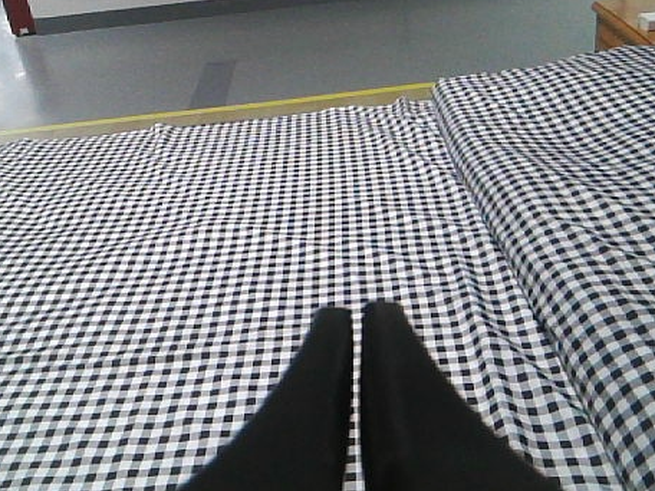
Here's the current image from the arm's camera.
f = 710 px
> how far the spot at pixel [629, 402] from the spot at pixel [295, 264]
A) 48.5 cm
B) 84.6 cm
A)
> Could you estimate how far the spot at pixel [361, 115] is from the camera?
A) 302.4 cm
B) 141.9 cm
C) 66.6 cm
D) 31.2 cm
B)
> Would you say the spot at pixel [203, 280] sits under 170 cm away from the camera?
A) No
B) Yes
B)
